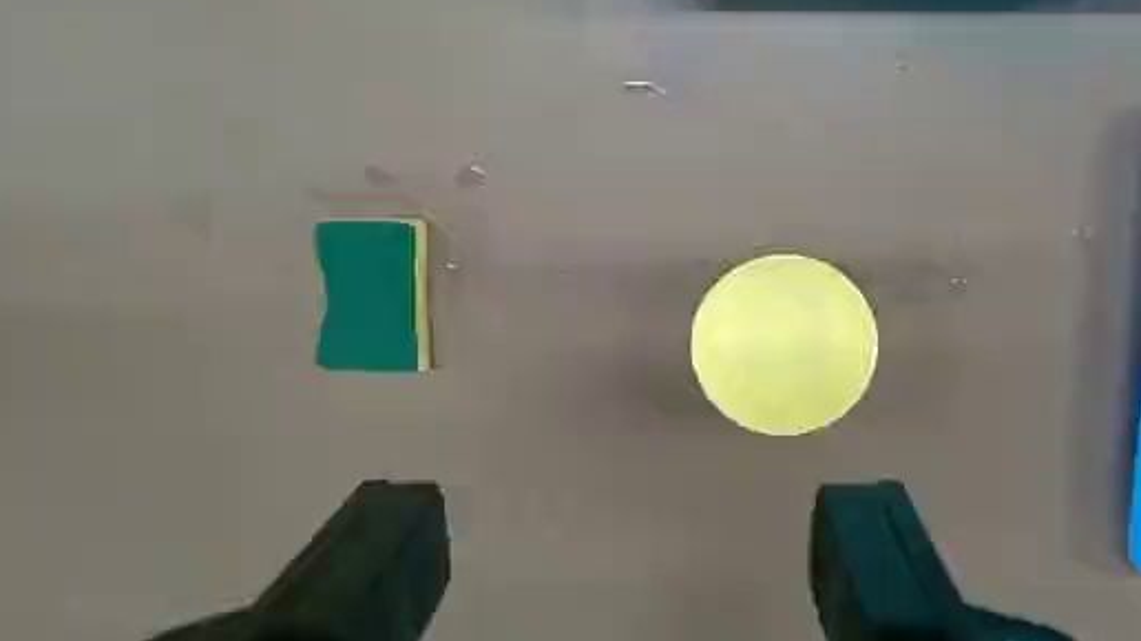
Q1. To get the sponge over to the small yellow bowl at column 783, row 328, would it have to go right or left in the image?
A1. right

Q2. Looking at this image, is the sponge narrow enough for a gripper whose fingers open to 10 centimeters? Reply YES or NO.
A2. YES

Q3. Is the small yellow bowl at column 783, row 328 narrow enough to fit between gripper fingers that open to 20 centimeters? Reply YES or NO.
A3. YES

